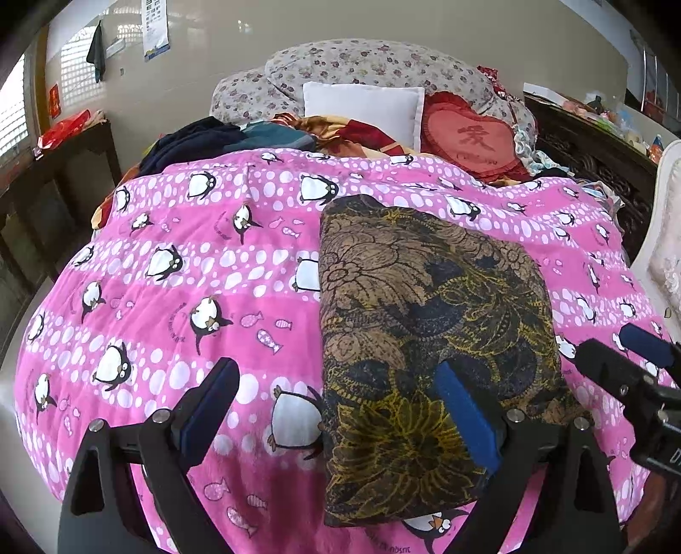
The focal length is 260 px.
- the spot at (x=126, y=301) to the pink penguin quilt at (x=170, y=276) dist: 65 millimetres.
- the spot at (x=126, y=301) depth: 223 millimetres.
- camera depth of the pink penguin quilt at (x=170, y=276): 247 millimetres.
- the spot at (x=357, y=183) camera range: 326 millimetres.
- the spot at (x=139, y=143)/the spot at (x=437, y=450) closer to camera: The spot at (x=437, y=450).
- deeper of the spot at (x=293, y=188) and the spot at (x=317, y=296): The spot at (x=293, y=188).
- camera range to the spot at (x=521, y=262): 215 millimetres.
